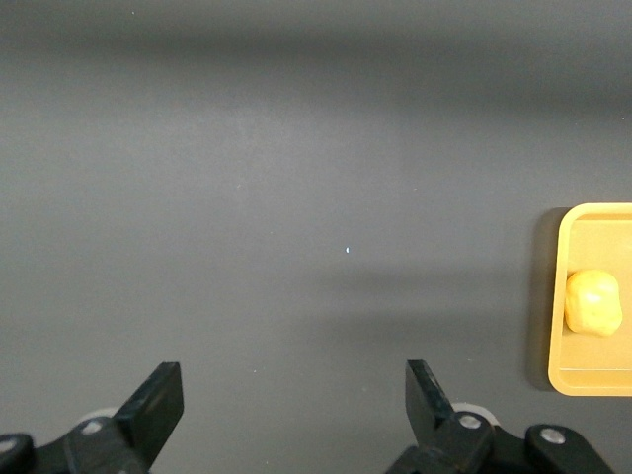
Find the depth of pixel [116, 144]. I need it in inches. I'd say 20.3 inches.
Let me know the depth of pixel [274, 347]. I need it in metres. Estimated at 0.547 metres.
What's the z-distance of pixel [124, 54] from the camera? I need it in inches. I'd say 19.8 inches.
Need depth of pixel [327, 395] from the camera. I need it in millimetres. I'd say 555 millimetres.
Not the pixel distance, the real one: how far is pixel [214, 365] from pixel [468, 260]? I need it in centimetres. That's roughly 39.0 centimetres.
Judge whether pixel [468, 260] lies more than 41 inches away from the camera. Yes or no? no
